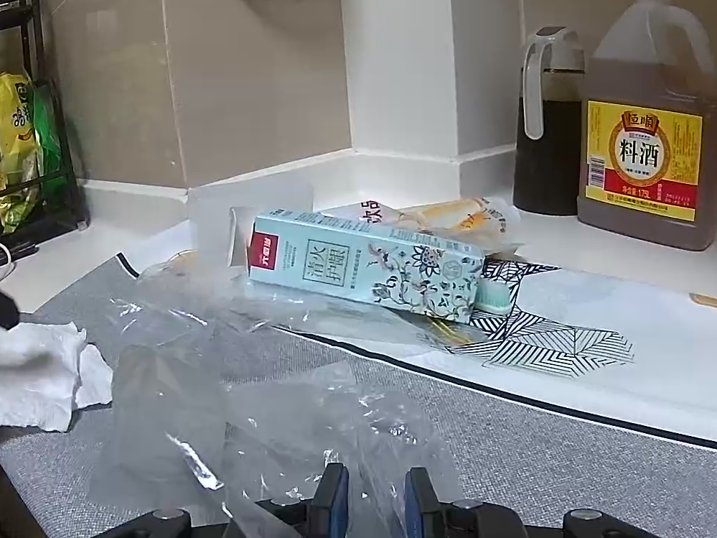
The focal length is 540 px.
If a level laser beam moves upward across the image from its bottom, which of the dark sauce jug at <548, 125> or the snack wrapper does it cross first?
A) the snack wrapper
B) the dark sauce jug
A) the snack wrapper
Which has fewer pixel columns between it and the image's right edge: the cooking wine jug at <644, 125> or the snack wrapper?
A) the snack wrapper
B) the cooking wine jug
B) the cooking wine jug
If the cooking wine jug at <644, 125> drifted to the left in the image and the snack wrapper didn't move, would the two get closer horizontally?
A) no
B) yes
B) yes
